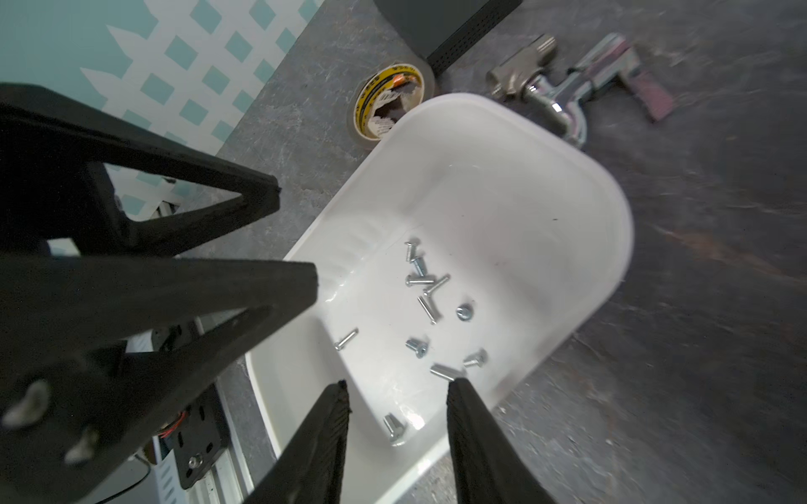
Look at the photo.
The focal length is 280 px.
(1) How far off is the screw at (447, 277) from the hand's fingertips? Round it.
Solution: ~14 centimeters
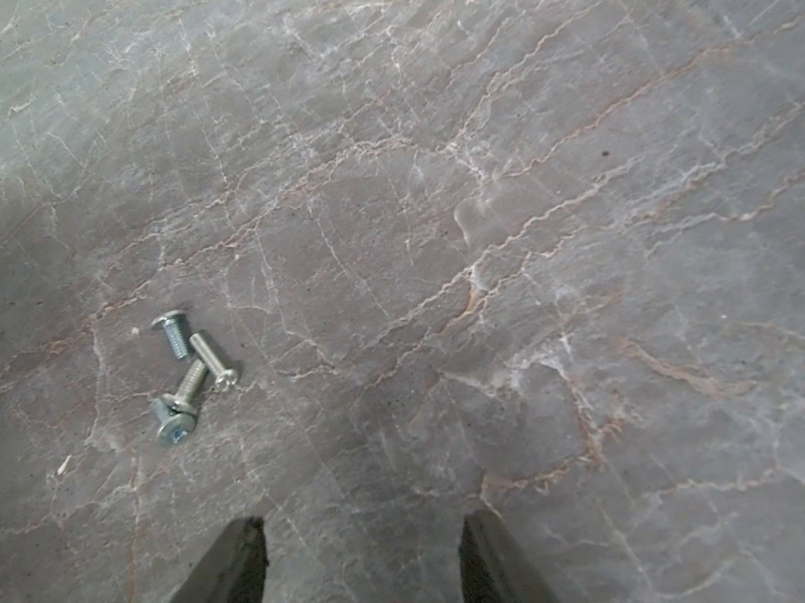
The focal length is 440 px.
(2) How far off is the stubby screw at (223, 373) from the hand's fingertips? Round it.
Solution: ~7 centimeters
